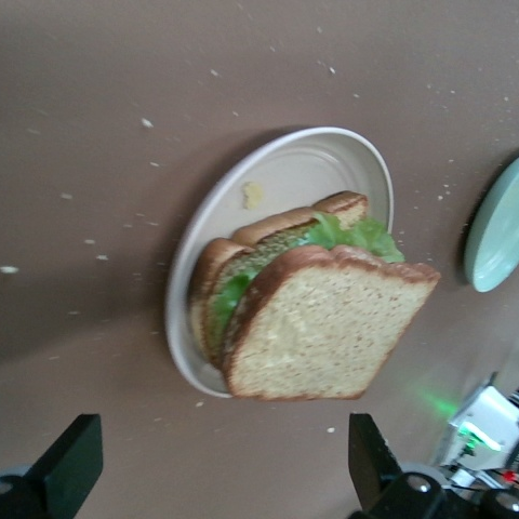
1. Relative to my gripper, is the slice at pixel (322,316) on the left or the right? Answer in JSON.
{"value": "right"}
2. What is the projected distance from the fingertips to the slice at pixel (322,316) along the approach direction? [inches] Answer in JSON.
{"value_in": 3.3}
